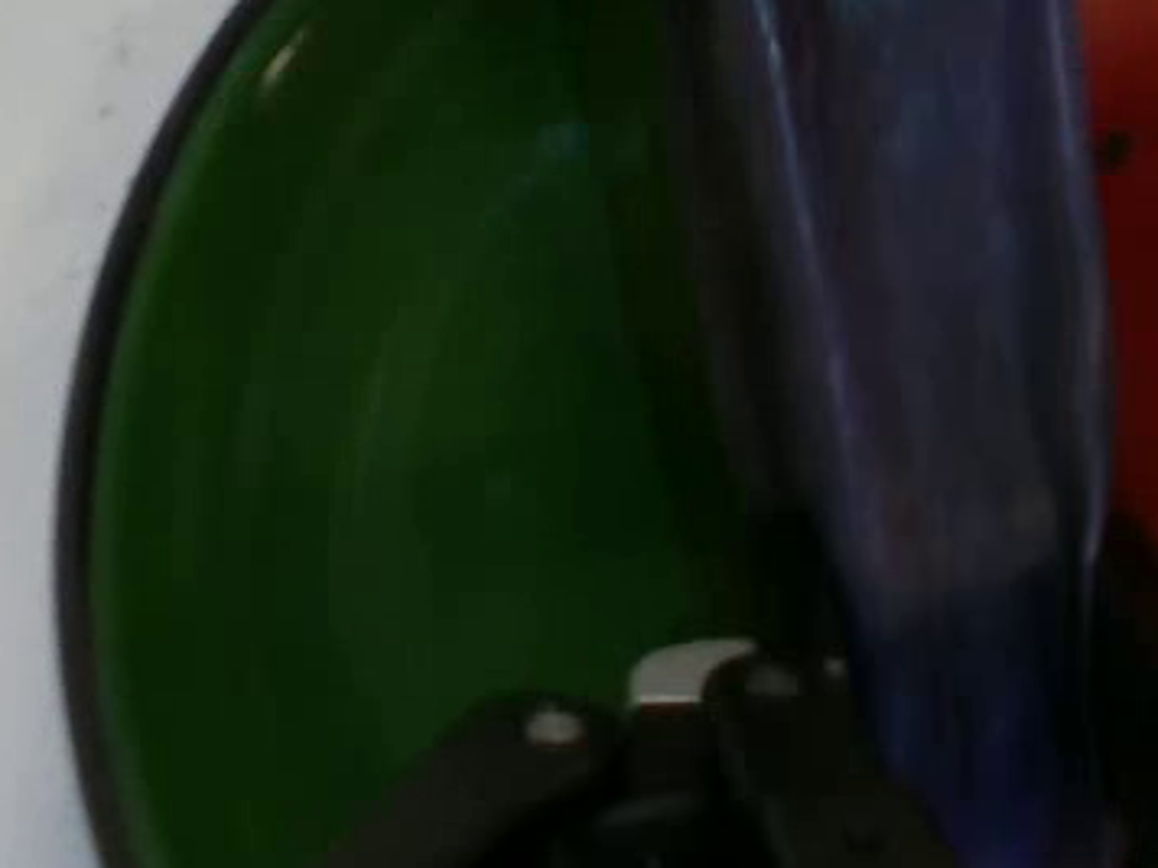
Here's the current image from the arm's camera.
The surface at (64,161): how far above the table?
It's 0.0 centimetres up.
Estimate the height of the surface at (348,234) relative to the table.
Its height is 1.6 centimetres.
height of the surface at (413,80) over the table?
It's 2.1 centimetres up.
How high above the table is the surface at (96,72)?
Its height is 0.0 centimetres.
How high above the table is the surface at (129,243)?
Its height is 3.3 centimetres.
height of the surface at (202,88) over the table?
Its height is 3.5 centimetres.
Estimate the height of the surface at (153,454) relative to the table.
It's 2.7 centimetres up.
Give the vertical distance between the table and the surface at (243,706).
It's 1.9 centimetres up.
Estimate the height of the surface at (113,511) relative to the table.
Its height is 2.9 centimetres.
